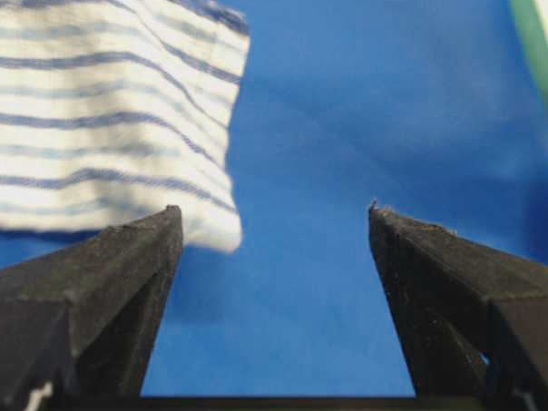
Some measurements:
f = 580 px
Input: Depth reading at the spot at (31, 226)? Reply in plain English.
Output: Along the camera's viewing axis, the spot at (31, 226) is 240 mm out.
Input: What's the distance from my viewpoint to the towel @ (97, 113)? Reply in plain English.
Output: The estimated depth of the towel @ (97, 113) from the camera is 249 mm.
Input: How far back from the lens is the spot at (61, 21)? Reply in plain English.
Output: The spot at (61, 21) sits 254 mm from the camera.
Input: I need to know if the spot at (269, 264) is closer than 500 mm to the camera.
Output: yes
